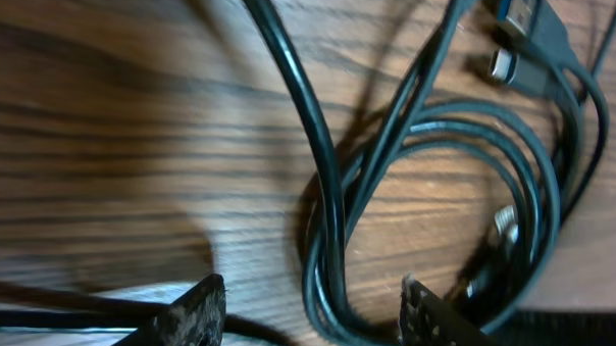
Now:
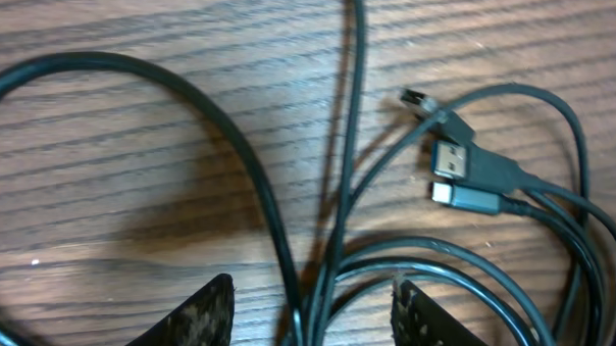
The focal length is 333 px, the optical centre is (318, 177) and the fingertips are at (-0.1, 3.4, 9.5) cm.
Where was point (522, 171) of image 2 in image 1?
[566, 47]
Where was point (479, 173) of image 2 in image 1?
[541, 34]
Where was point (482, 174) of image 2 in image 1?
[543, 36]
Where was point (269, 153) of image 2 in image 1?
out of view
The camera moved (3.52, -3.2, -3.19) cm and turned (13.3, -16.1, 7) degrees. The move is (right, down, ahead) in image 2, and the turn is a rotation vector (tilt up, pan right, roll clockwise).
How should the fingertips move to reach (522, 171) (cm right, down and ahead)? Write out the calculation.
In image 1: (566, 47)
Lens distortion: small
Corrected for the turn = (566, 47) rotated by (-13.3, 16.1, -7) degrees = (702, 65)
Parallax in x = 702 - 522 = 180 px
Pixels from centre = 702 - 318 = 384 px
Depth = (focal length * move right - pixels from centre * move ahead) / parallax = (333 * 3.52 - 384 * (-3.19)) / 180 = (1172.16 - (-1224.96)) / 180 = 2397.12 / 180 = 13.3 cm
Right of the camera: about 8.3 cm
Down from the camera: about -0.2 cm
From the fingertips = (right, down, depth) - fingertips = (8.3, -0.2, 13.3) - (-0.1, 3.4, 9.5) = (8.4, -3.6, 3.8) cm
Between the fingers? no
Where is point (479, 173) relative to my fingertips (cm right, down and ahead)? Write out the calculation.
In image 1: (541, 34)
Lens distortion: small
Corrected for the turn = (541, 34) rotated by (-13.3, 16.1, -7) degrees = (661, 59)
Parallax in x = 661 - 479 = 182 px
Pixels from centre = 661 - 318 = 343 px
Depth = (focal length * move right - pixels from centre * move ahead) / parallax = (333 * 3.52 - 343 * (-3.19)) / 182 = (1172.16 - (-1094.17)) / 182 = 2266.33 / 182 = 12.5 cm
Right of the camera = (x - centre x) * depth / focal length = (479 - 318) * 12.5 / 333 = 6.0 cm
Down from the camera = (y - centre y) * depth / focal length = (173 - 177) * 12.5 / 333 = -0.2 cm
From the fingertips = (right, down, depth) - fingertips = (6.0, -0.2, 12.5) - (-0.1, 3.4, 9.5) = (6.1, -3.6, 3.0) cm
Between the fingers? no
